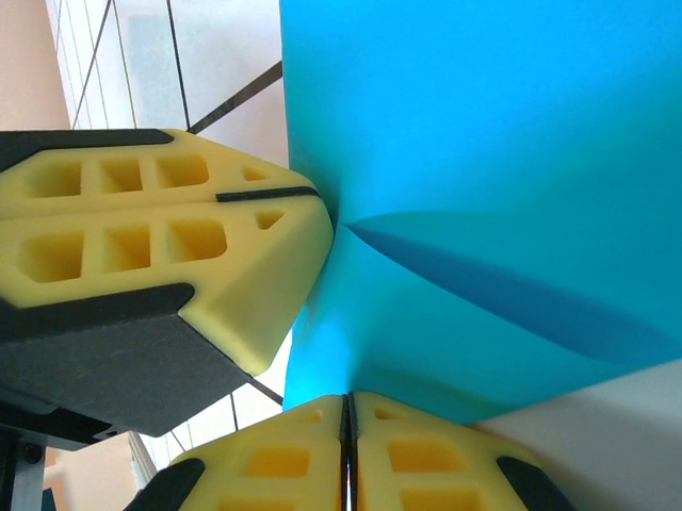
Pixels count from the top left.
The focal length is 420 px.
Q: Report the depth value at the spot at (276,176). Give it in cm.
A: 9.4 cm
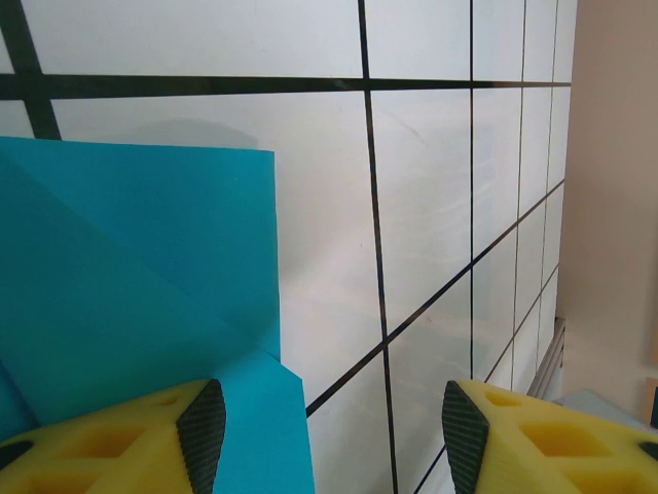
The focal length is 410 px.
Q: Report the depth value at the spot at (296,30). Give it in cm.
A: 11.1 cm
